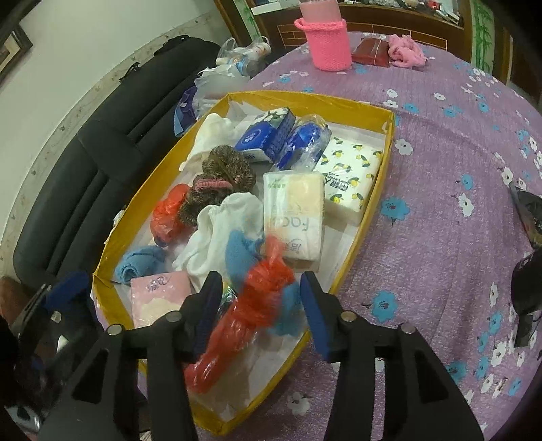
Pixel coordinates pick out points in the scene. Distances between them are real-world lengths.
Q: Checking: how far is point column 254, row 344 from point column 189, row 260?
A: ~8.7 centimeters
Q: Depth to point column 254, row 344, please.
A: ~14.2 centimeters
Q: checking depth order, point column 181, row 219 or point column 320, row 277 nearer the camera?
A: point column 320, row 277
Q: What is the distance between the camera and point column 189, row 260?
A: ~16.8 centimeters
Q: Quick one: depth of point column 291, row 224?
A: ~14.6 centimeters
Q: Please tell me the depth of point column 324, row 144 as seen from the camera.
A: ~17.7 centimeters
Q: Point column 141, row 305: less than 9.7 centimeters from camera? (Y/N)
A: N
Q: Based on this photo, what's the distance between point column 141, row 305 and point column 320, row 277?
A: ~15.1 centimeters
